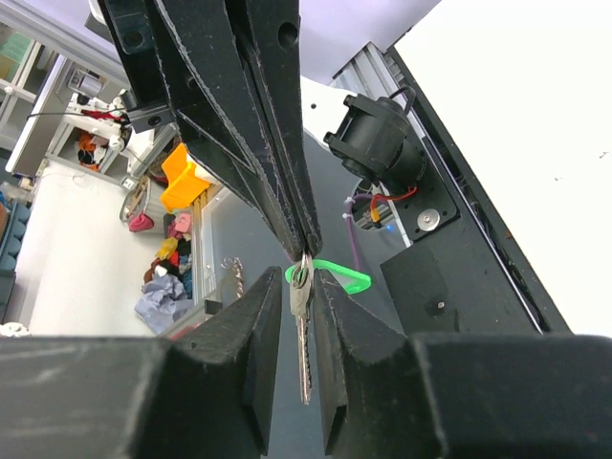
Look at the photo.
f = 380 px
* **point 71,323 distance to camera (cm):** 207.3
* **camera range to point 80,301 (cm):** 216.8
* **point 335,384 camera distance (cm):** 6.7
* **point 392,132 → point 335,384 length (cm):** 37.8
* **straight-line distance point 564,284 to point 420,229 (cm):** 16.7
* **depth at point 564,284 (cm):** 35.1
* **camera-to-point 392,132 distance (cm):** 41.0
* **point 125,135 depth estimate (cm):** 128.7
